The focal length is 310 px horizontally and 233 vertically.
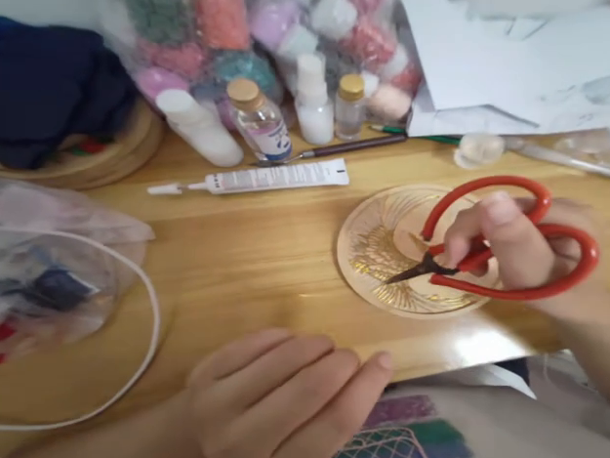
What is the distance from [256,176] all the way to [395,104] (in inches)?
5.67

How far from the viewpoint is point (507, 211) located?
0.355 feet

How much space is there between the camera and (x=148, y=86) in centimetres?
24.9

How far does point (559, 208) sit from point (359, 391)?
0.13 m

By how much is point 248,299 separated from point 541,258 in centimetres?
21.1

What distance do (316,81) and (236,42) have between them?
0.198 ft

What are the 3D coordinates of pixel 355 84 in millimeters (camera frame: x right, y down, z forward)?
(36, -132, 218)

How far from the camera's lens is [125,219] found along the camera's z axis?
0.899ft

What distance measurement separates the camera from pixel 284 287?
0.26 meters

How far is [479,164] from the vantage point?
0.26m

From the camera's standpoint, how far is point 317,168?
0.900ft

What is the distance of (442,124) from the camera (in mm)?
258

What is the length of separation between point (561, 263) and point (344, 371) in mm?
111

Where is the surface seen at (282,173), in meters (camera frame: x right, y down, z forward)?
(-0.016, -0.062, 0.271)

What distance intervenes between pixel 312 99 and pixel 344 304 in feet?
0.68

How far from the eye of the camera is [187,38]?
0.21 m

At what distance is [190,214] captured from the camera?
285 millimetres

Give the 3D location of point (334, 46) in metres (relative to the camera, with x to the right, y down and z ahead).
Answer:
(0.022, -0.164, 0.217)
